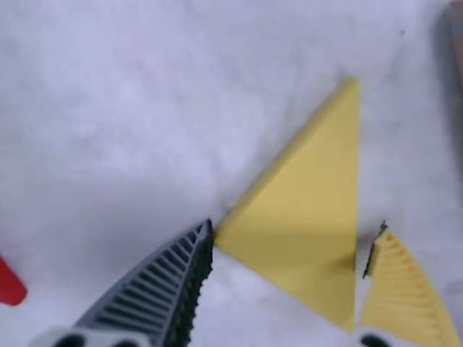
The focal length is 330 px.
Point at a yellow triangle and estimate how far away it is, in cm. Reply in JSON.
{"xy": [290, 230], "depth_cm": 11.2}
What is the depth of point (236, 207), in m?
0.115
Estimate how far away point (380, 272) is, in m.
0.097
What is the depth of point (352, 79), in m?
0.098
